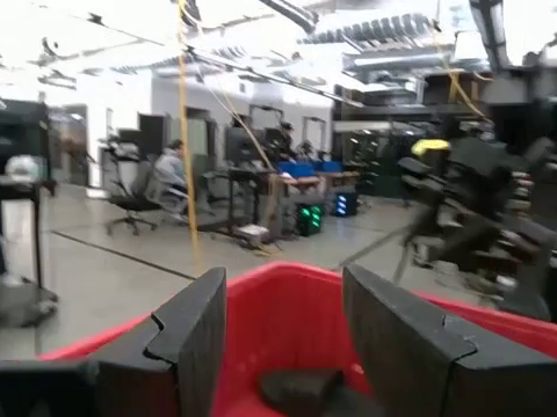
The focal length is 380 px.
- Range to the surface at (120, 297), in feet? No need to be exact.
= 9
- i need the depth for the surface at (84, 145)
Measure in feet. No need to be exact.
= 18
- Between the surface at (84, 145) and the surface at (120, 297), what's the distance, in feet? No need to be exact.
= 12
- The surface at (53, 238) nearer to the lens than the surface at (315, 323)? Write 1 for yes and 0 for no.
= 0
